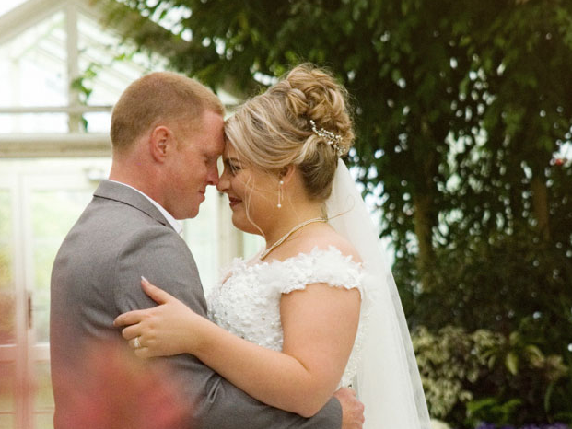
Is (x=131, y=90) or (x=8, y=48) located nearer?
(x=131, y=90)

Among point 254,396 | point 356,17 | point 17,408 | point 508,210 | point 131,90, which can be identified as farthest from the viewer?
point 508,210

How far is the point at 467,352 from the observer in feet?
22.5

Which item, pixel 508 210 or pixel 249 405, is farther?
pixel 508 210

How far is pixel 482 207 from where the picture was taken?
7.89 m

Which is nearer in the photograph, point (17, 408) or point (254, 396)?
point (17, 408)

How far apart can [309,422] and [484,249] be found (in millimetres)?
5579

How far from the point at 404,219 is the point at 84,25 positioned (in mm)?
3076

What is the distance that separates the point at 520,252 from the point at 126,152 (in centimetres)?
534

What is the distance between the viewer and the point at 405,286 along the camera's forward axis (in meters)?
7.82

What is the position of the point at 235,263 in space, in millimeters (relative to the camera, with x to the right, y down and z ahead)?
(-100, 98, 2454)

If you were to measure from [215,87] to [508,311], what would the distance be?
2275 millimetres

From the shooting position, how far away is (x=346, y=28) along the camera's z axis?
666cm

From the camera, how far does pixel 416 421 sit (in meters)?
2.62

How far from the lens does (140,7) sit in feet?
24.9

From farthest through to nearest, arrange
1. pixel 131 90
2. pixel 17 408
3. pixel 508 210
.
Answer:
pixel 508 210 > pixel 131 90 > pixel 17 408

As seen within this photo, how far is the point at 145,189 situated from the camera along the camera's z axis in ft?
7.66

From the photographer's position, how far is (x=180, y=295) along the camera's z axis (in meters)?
2.09

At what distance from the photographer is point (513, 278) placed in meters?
7.27

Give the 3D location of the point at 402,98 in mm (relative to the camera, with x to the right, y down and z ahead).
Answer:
(674, -668, 7266)

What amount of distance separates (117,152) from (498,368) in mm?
4802

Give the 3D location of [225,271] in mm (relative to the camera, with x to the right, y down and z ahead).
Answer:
(-123, 115, 2512)

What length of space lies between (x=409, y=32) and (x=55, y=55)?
3553 mm
